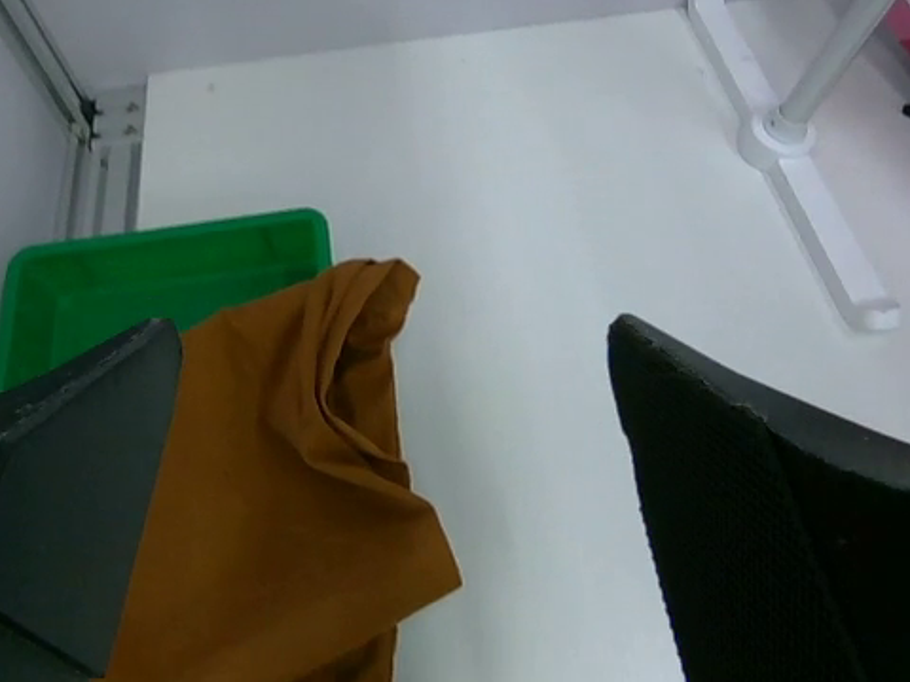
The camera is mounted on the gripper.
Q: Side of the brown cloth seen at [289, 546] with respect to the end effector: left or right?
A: left
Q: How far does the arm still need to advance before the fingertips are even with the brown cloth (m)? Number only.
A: 0.048
